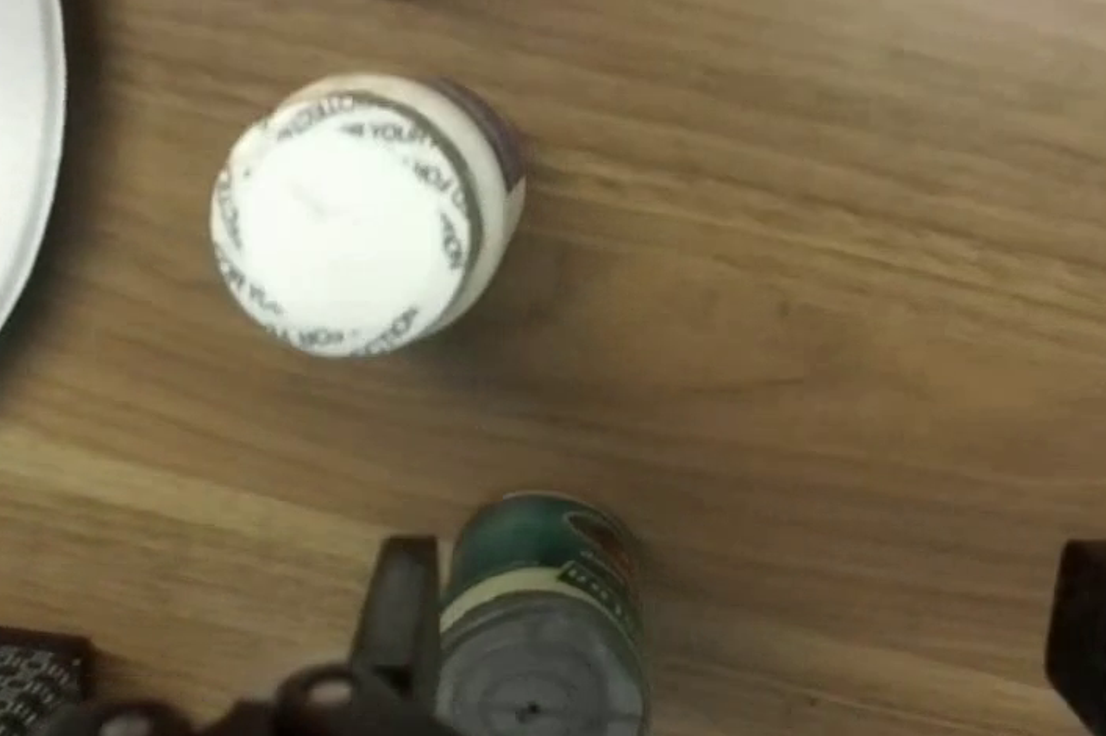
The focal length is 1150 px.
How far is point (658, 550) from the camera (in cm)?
27.4
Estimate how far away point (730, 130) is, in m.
0.24
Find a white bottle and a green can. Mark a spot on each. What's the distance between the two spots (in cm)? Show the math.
White bottle: at (372, 188), depth ≈ 17.0 cm
Green can: at (538, 627), depth ≈ 21.1 cm
Offset across the image ≈ 7.6 cm
Depth offset = 21.1 - 17.0 = 4.1 cm
Straight-line distance = √(offset across the image² + depth offset²) = √(7.6² + 4.1²) = 8.6 cm
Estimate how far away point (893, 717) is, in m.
0.28
